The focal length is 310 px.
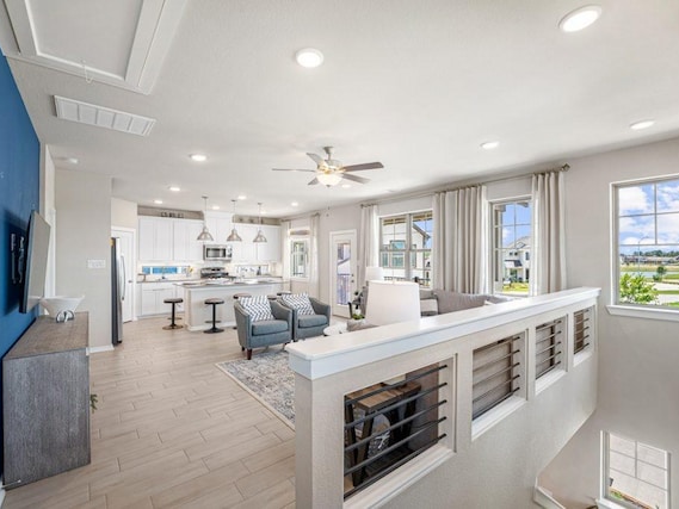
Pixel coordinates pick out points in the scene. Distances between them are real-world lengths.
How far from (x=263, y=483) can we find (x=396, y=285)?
1653 mm

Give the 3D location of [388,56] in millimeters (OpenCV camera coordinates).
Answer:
(308, -1253, 1993)

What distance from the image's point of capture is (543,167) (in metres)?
4.44

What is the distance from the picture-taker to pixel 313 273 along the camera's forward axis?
8730 millimetres

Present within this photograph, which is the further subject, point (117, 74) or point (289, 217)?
point (289, 217)

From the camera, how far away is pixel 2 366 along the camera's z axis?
2.01m

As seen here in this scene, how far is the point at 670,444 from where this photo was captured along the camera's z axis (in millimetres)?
3492

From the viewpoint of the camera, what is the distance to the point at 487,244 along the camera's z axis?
16.4 ft

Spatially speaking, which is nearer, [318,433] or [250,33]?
[318,433]

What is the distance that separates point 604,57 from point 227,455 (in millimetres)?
3839

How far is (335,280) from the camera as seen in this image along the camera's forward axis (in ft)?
26.6

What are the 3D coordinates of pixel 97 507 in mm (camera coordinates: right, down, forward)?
(-1500, 1566, 1917)

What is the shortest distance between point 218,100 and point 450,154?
2.76 meters

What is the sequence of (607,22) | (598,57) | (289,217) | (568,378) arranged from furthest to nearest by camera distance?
(289,217)
(568,378)
(598,57)
(607,22)

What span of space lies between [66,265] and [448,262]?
5940mm

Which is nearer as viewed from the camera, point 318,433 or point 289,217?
point 318,433

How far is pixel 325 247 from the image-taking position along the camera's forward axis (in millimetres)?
8416

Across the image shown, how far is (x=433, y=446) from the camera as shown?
1.81 metres

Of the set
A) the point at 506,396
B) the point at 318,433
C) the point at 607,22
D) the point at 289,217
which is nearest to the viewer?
the point at 318,433

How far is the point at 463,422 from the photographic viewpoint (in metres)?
1.85

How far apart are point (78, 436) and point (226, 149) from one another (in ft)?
9.89

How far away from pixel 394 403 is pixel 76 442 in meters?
2.34

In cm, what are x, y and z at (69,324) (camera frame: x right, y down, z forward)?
(-262, 68, 300)
